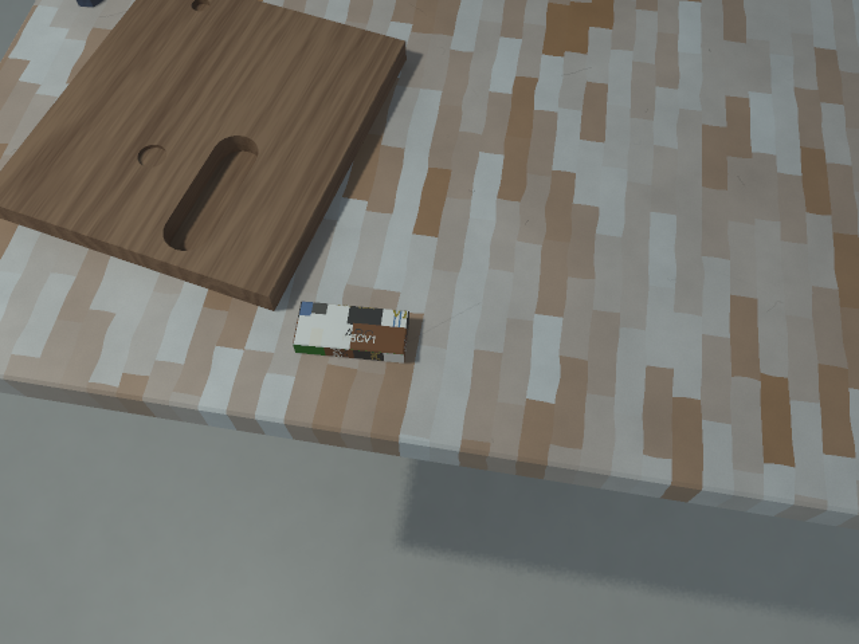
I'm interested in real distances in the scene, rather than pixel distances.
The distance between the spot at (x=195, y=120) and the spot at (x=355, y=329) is 0.18 m.
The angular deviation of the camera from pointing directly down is 27°.
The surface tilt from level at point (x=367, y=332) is 0°.
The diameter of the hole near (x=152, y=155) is 0.02 m.
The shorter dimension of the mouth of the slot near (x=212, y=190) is 0.03 m.
